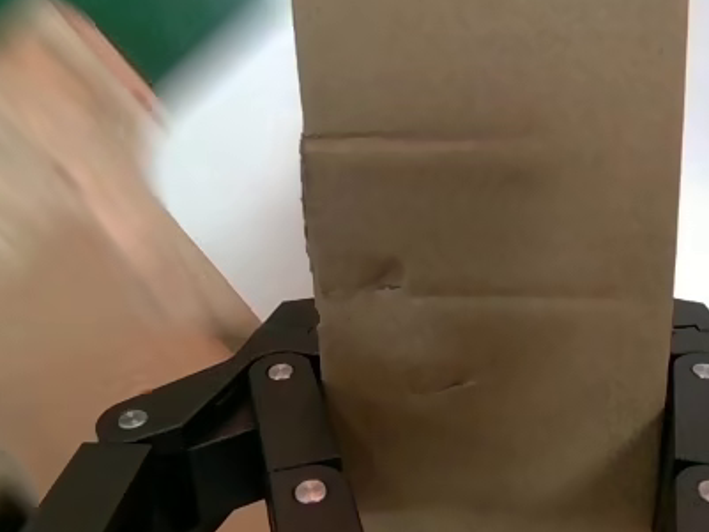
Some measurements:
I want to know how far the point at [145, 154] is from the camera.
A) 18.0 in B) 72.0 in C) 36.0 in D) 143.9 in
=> A
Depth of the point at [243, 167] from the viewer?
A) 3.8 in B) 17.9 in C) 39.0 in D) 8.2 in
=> B
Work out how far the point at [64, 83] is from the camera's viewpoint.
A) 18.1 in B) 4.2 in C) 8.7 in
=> A
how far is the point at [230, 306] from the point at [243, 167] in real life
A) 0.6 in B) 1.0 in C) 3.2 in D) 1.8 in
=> C
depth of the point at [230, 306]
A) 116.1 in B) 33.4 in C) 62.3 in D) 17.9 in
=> D
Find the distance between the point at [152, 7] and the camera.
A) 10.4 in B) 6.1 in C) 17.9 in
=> C
